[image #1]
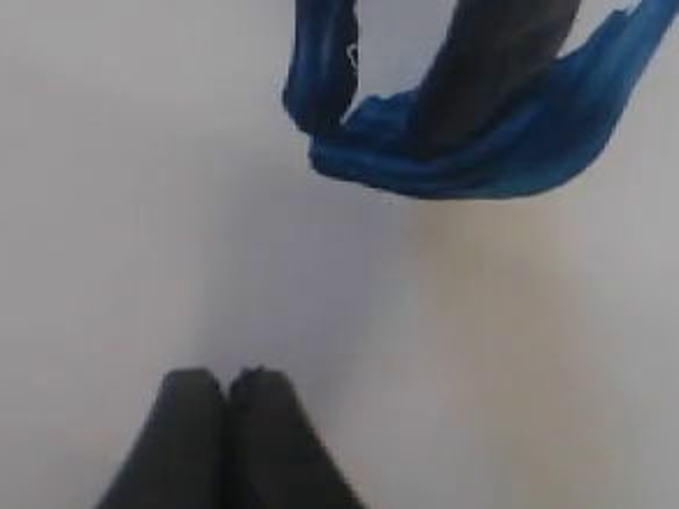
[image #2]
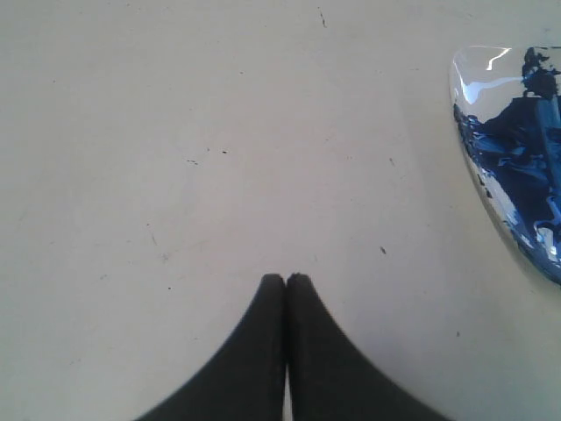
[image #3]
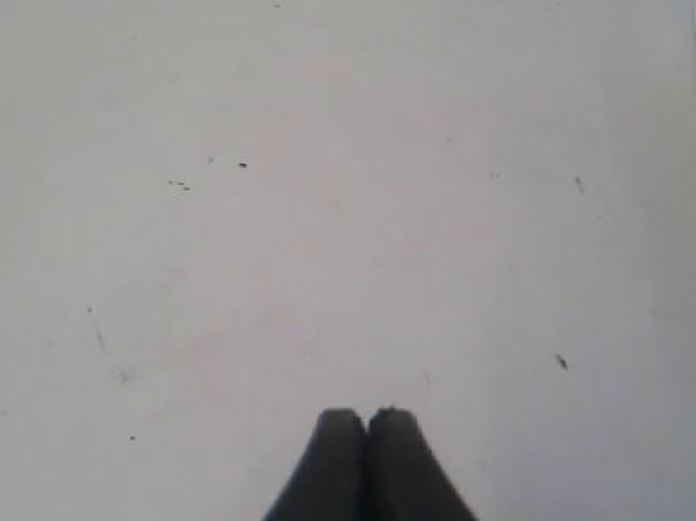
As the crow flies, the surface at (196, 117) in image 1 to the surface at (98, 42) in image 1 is 1.6 cm.
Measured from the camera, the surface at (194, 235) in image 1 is 14.8 cm away.
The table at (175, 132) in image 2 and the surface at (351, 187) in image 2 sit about 14.2 cm from each other.
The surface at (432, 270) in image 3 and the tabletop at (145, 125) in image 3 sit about 12.9 cm from each other.
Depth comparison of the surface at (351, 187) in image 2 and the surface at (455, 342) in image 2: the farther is the surface at (351, 187) in image 2.
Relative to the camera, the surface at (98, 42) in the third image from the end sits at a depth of 14.9 cm.
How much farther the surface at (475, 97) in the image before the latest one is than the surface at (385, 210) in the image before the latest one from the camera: 5.5 cm.
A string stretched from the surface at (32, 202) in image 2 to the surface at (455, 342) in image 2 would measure 27.1 cm.
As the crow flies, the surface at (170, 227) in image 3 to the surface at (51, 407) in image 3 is 7.4 cm.
